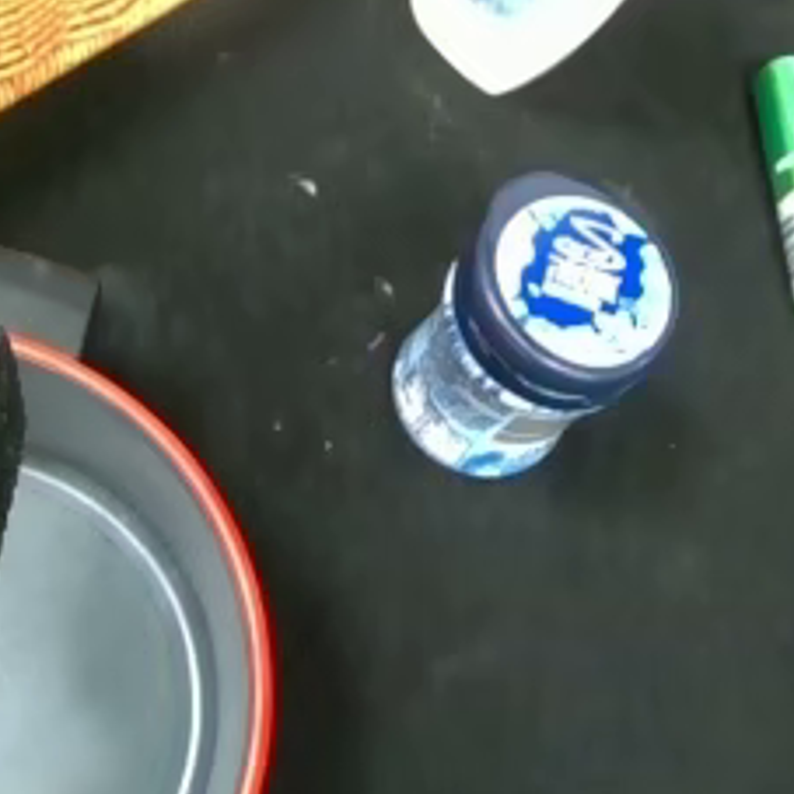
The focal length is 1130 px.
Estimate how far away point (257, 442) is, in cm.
29.6
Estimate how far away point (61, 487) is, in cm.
28.0
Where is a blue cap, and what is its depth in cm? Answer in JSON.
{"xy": [564, 285], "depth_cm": 23.9}
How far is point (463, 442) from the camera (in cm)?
29.0
